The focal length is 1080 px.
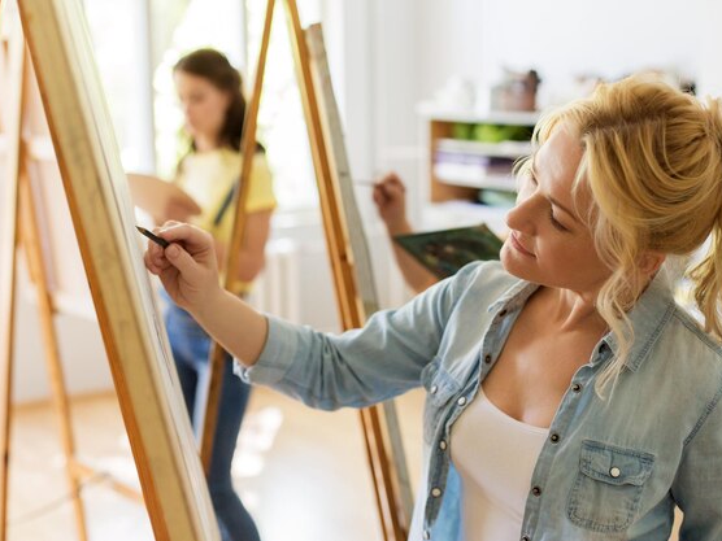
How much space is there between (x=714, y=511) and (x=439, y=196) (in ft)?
12.0

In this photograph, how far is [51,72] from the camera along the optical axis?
2.25 feet

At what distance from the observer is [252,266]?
2497 mm

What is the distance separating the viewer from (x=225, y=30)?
4.81m

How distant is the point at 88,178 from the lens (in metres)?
0.69

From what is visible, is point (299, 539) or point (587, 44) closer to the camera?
point (299, 539)

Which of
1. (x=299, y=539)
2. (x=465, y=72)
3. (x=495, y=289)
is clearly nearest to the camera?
(x=495, y=289)

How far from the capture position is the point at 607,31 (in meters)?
4.20

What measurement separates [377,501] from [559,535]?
0.71m

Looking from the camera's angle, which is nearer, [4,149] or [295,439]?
[4,149]

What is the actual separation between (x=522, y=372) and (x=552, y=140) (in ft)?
0.91

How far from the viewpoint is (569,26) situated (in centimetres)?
438

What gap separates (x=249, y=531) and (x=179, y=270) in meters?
1.09

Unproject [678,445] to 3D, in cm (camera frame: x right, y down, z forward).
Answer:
(34, 19, 114)

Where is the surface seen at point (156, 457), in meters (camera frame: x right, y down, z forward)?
(-0.13, 0.12, 0.71)

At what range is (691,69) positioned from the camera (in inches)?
151

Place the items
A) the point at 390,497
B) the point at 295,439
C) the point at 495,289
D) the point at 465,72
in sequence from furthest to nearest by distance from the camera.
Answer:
the point at 465,72
the point at 295,439
the point at 390,497
the point at 495,289

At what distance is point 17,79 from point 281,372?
3.30 ft

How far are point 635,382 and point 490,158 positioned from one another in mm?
3309

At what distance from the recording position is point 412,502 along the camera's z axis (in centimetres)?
183

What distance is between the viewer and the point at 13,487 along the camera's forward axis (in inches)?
140

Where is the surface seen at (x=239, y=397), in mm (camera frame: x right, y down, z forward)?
(-254, 267, 2252)

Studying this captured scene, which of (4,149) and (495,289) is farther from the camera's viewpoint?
(4,149)
